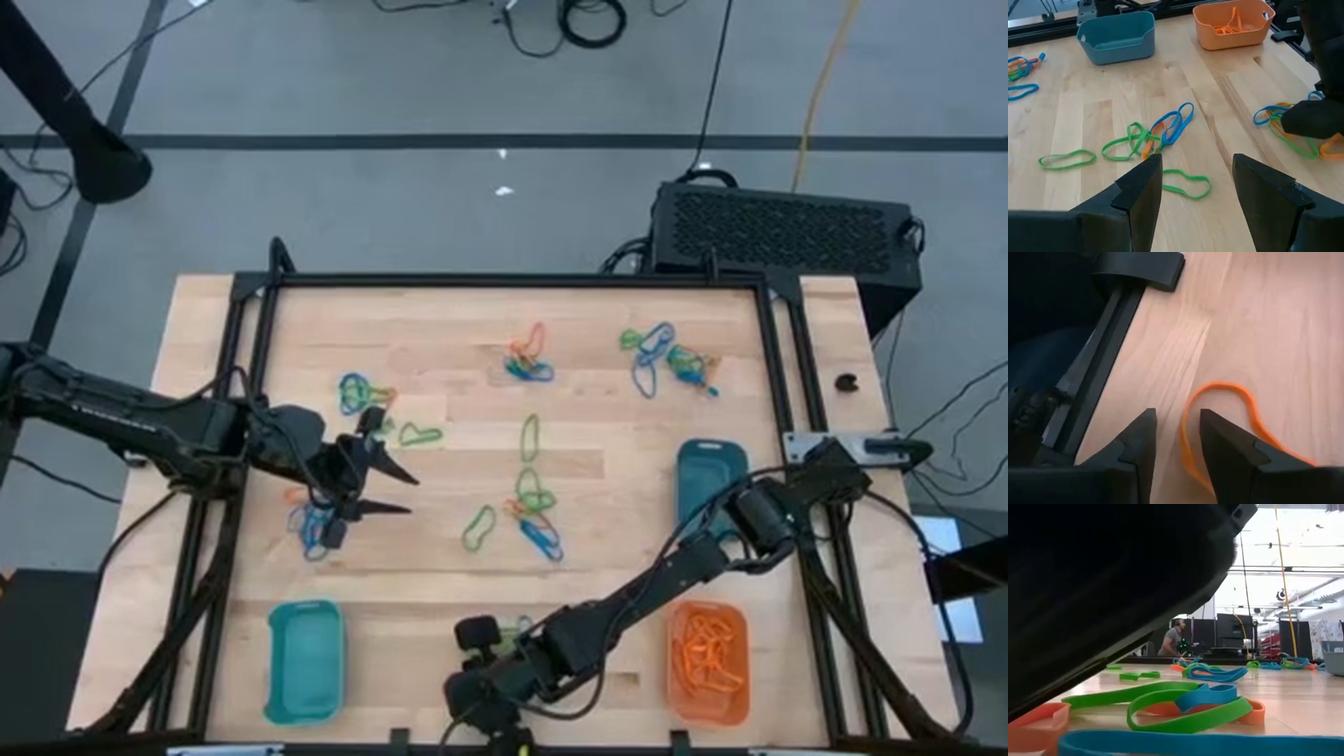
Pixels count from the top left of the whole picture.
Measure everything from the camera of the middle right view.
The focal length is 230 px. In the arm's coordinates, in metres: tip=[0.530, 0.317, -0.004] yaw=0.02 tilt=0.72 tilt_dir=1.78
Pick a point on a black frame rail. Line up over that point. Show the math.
Black frame rail: pixel (1097, 372)
Spot straight below the gripper: (1179, 417)
Offset right in the image ~ -0.036 m
Offset up in the image ~ 0.019 m
Image right, in the arm's axes = (cos(yaw), sin(yaw)) = (cos(0.02), sin(0.02)) = (1.000, 0.020)
Image up, in the arm's axes = (-sin(yaw), cos(yaw)) = (-0.020, 1.000)
Move = offset right * image right + offset up * image up = -0.036 * (1.000, 0.020) + 0.019 * (-0.020, 1.000) = (-0.036, 0.018) m
Goal = tip + move = (0.530, 0.317) + (-0.036, 0.018) = (0.494, 0.335) m
Distance to move = sqrt((-0.036)**2 + 0.018**2) = 0.040 m
Already lined up (within 0.02 m)? 0.040 >= 0.02, so no
